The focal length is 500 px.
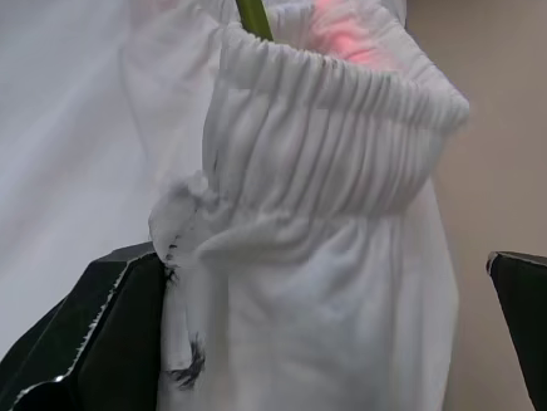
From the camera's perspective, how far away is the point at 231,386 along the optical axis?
0.078 m

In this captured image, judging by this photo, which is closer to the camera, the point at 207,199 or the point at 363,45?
the point at 207,199

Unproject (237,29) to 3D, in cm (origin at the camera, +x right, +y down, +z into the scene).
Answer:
(-0.5, -2.4, 6.9)

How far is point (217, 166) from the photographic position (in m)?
0.073

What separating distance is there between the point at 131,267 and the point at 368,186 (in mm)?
38

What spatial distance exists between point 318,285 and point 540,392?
0.141 ft

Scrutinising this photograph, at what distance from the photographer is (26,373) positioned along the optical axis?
0.192ft

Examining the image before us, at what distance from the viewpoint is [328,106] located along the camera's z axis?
7.1 cm

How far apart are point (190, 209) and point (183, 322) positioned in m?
0.018

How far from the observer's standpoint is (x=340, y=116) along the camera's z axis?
72mm

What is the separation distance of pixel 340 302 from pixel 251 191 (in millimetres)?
21

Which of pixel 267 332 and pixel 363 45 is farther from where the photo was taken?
pixel 363 45

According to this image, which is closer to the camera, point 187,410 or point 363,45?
point 187,410

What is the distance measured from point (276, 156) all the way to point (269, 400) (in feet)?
0.123

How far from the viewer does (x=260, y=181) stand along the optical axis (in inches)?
2.85

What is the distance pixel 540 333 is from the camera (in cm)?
7.9

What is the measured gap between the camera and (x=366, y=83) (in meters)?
0.073

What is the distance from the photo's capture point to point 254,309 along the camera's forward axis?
0.252 feet

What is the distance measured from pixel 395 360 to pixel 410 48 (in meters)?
0.067

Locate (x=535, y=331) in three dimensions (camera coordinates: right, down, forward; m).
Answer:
(0.044, 0.021, 0.081)

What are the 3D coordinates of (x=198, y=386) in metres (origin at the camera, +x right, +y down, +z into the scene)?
(-0.012, 0.028, 0.078)
